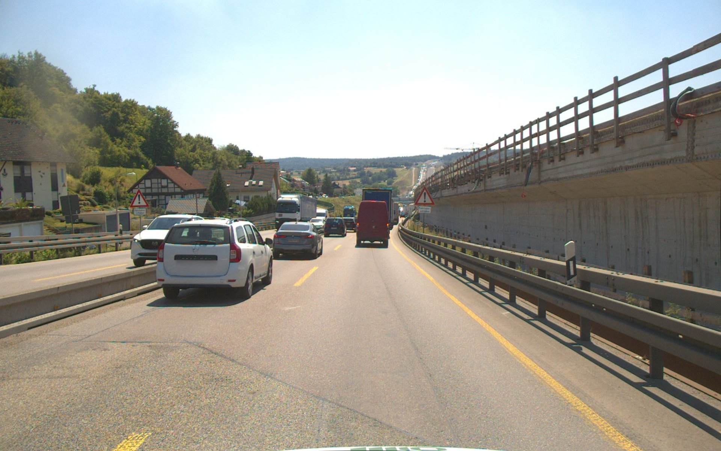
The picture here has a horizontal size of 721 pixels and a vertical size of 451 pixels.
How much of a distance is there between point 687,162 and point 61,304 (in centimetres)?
1215

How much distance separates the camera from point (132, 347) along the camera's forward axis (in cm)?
729

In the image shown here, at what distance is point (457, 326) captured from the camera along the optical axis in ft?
29.2

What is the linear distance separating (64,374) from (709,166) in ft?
39.2

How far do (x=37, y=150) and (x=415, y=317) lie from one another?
72.6m

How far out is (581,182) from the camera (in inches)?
753

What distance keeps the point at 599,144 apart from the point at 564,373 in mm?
12258

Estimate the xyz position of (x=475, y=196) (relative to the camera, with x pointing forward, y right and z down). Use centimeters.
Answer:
(3732, 674, -147)

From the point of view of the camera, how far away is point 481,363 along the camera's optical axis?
263 inches

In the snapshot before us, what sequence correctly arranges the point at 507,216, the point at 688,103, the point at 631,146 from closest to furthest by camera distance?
the point at 688,103, the point at 631,146, the point at 507,216

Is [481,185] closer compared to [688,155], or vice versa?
[688,155]

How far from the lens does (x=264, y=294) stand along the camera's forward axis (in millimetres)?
12582

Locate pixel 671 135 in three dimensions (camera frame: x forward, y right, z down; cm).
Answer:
(1295, 653, -176)

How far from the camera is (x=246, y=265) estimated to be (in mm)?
11561

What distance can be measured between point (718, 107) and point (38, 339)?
1203 centimetres

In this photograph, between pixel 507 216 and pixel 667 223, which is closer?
pixel 667 223

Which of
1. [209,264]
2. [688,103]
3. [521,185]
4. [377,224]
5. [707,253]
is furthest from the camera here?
[377,224]

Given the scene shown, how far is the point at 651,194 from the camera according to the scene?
53.2ft

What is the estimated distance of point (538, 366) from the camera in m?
6.58

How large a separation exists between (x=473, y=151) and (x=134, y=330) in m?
27.9

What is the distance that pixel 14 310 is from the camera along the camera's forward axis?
8.05m

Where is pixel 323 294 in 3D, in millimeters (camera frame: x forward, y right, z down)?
(12871, -910, 1457)

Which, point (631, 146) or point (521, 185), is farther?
point (521, 185)
